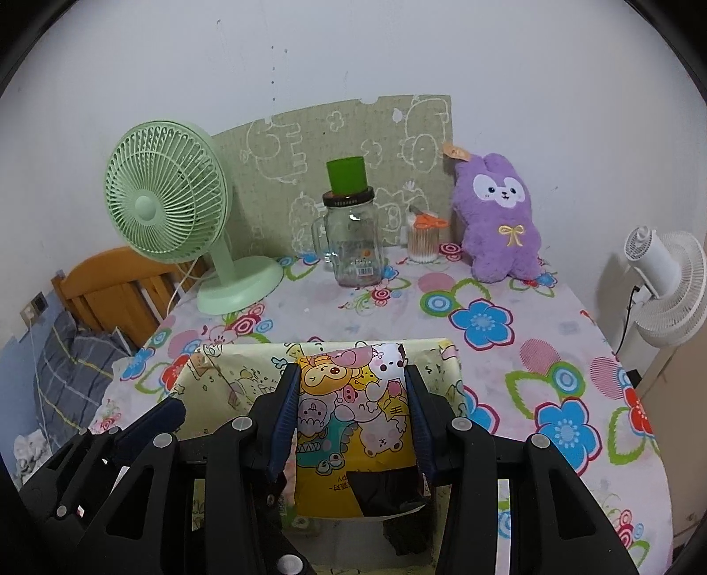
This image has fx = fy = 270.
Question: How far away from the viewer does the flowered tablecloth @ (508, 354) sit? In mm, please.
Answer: Approximately 261 millimeters.

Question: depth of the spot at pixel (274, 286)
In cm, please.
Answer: Looks like 45.0 centimeters.

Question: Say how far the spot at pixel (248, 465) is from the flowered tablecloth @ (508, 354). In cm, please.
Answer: About 28.3 centimeters, straight-line.

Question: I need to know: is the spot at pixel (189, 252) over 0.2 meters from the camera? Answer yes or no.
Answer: yes

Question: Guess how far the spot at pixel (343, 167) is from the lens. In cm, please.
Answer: Around 32.3 centimeters.

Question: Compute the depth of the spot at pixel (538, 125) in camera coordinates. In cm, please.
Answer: The depth is 33.5 centimeters.

